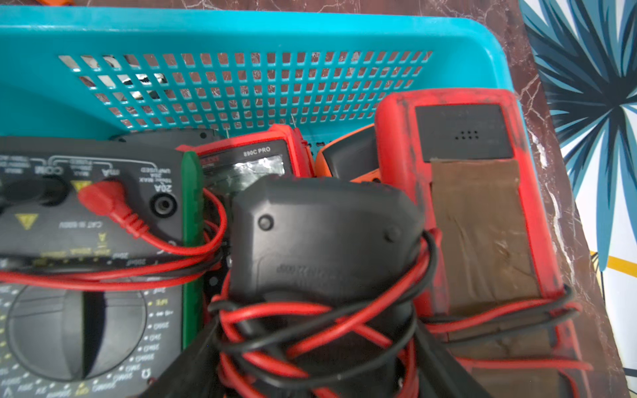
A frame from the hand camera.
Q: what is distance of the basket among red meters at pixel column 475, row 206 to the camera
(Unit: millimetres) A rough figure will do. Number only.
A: 122
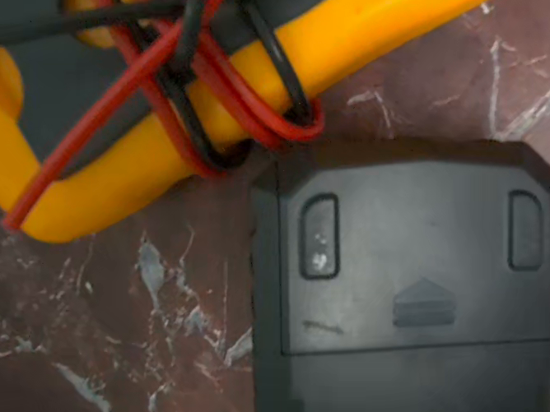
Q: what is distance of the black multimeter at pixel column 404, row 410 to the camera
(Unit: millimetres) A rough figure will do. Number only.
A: 106
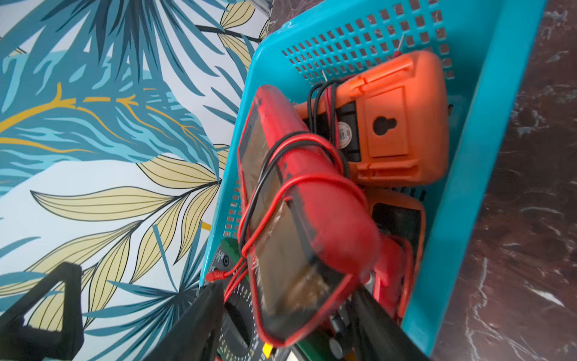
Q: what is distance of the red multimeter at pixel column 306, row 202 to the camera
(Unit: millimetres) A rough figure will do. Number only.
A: 87
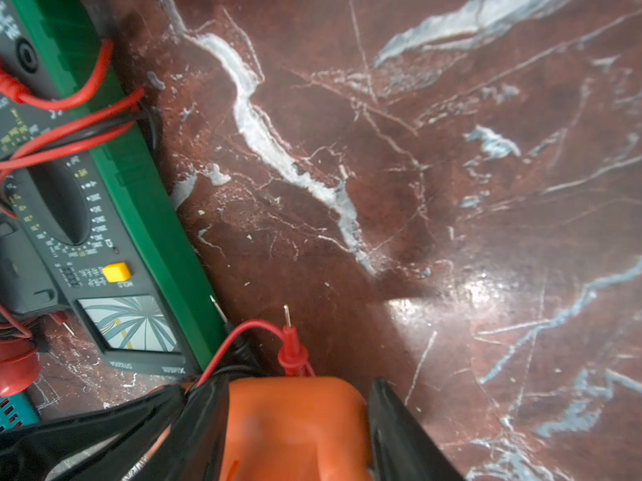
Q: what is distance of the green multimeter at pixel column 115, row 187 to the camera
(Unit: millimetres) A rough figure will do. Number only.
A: 99
